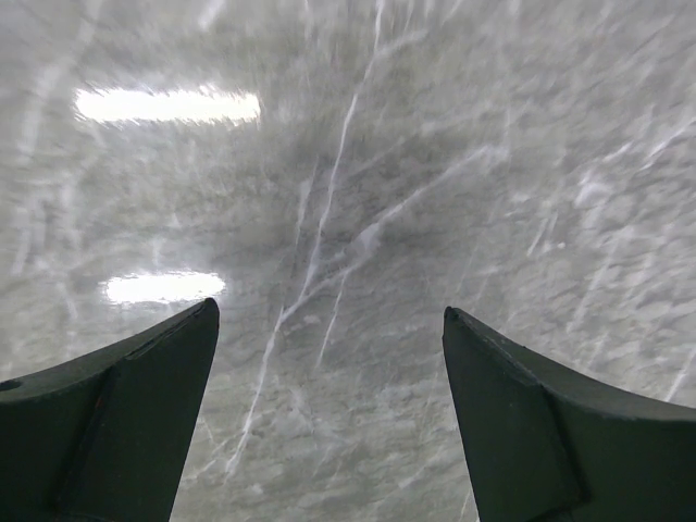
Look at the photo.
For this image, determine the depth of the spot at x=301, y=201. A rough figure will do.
Looks like 22 centimetres.
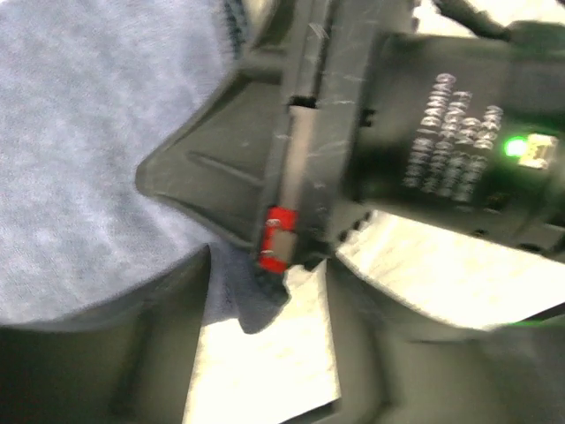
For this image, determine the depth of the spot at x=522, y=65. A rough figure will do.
Looks like 8 centimetres.
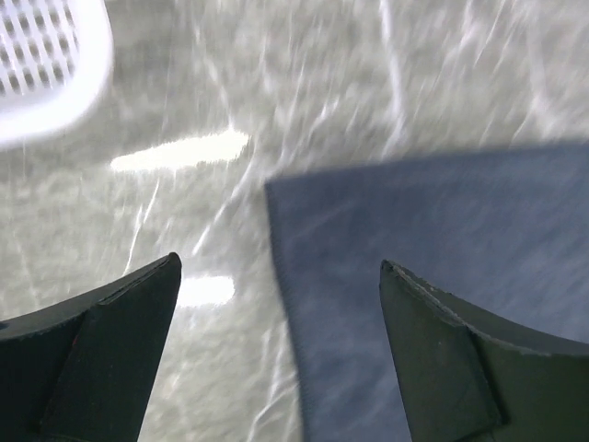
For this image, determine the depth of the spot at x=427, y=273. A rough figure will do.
Looks like 29 centimetres.
